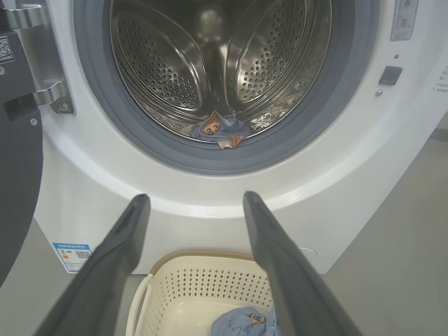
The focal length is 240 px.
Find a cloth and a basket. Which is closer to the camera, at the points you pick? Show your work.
Cloth: at (223, 130), depth: about 41.8 cm
Basket: at (201, 283), depth: about 47.1 cm
Depths: 41.8 < 47.1
Closer: cloth
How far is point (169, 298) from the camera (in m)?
0.459
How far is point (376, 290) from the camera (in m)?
0.509
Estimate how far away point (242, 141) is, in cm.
38.5
